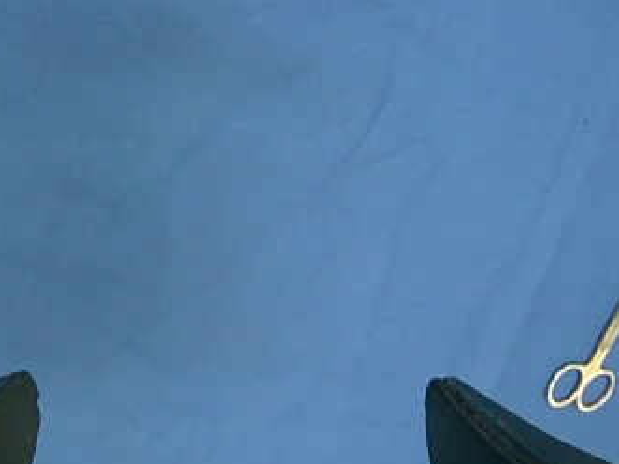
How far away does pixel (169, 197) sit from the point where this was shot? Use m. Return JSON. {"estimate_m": 0.276}
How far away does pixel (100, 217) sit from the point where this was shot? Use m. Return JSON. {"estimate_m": 0.266}
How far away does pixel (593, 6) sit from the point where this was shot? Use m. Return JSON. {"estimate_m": 0.340}
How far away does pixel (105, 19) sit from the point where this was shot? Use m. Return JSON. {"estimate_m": 0.246}
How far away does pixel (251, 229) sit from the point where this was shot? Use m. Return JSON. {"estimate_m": 0.297}
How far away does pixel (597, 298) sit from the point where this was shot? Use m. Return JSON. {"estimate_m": 0.409}
